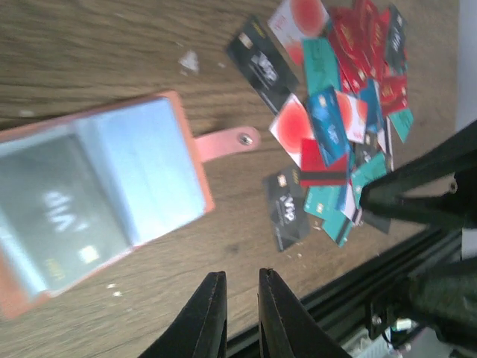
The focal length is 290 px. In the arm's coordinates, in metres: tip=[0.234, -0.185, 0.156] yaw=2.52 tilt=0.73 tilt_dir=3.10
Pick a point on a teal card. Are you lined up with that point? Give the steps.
Teal card: pixel (322, 74)
Where the gripper would land if it went straight down: (125, 222)
Error right in the image ≈ 0.224 m
Error up in the image ≈ 0.144 m
Image right, in the arm's axes = (cos(yaw), sin(yaw)) = (cos(2.52), sin(2.52)) = (-0.813, 0.582)
Image up, in the arm's axes = (-sin(yaw), cos(yaw)) = (-0.582, -0.813)
Move = error right · image right + error up · image up = 0.224 · (-0.813, 0.582) + 0.144 · (-0.582, -0.813) = (-0.266, 0.013) m
New position = tip + move = (0.234, -0.185) + (-0.266, 0.013) = (-0.032, -0.172) m
Length of the move = √((-0.266)² + 0.013²) = 0.266 m
Lined up (within 0.02 m)? 0.266 ≥ 0.02, so no
